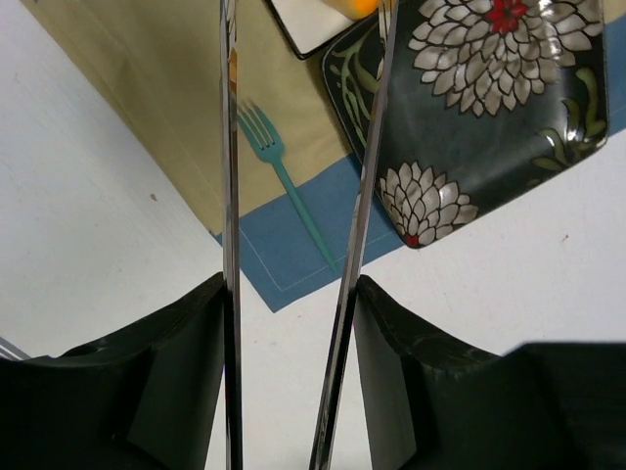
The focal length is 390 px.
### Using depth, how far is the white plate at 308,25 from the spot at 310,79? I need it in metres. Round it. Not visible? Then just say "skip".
That's roughly 0.04 m.

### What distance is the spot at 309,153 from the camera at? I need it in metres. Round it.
The depth is 0.31 m.

